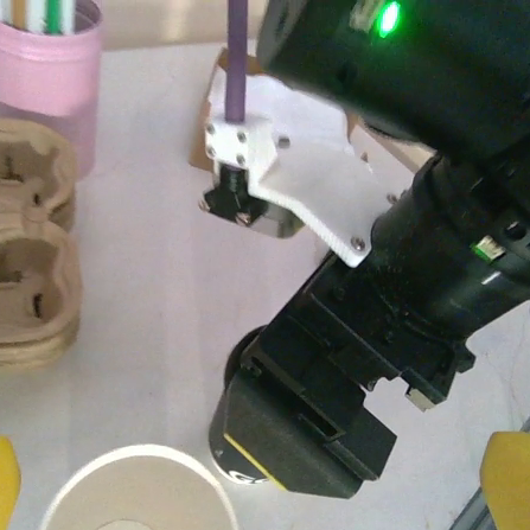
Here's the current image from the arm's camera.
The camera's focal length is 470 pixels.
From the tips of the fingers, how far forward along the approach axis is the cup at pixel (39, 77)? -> 351 millimetres
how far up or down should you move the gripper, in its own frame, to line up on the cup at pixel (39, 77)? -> up by 60 millimetres
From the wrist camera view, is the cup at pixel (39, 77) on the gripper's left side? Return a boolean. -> true
